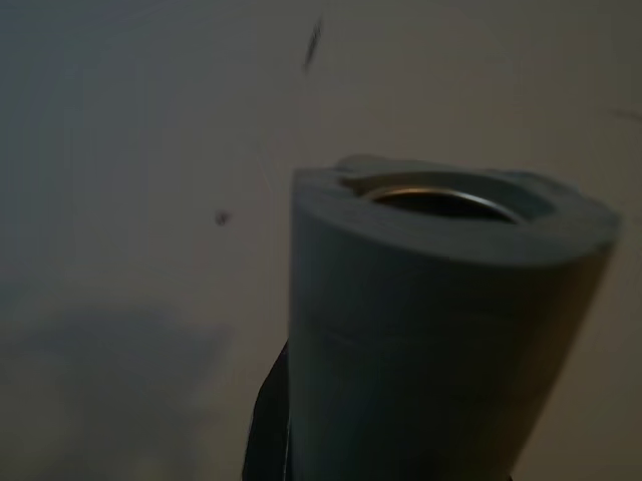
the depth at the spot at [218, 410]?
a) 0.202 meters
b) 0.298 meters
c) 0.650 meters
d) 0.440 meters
b) 0.298 meters
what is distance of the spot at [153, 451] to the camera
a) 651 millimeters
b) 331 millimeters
b) 331 millimeters
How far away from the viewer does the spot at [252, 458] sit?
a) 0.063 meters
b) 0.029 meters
a) 0.063 meters
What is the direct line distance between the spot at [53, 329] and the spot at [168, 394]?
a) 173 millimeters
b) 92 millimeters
b) 92 millimeters
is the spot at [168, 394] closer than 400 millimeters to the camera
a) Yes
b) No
a) Yes
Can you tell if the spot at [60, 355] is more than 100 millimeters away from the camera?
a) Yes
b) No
a) Yes
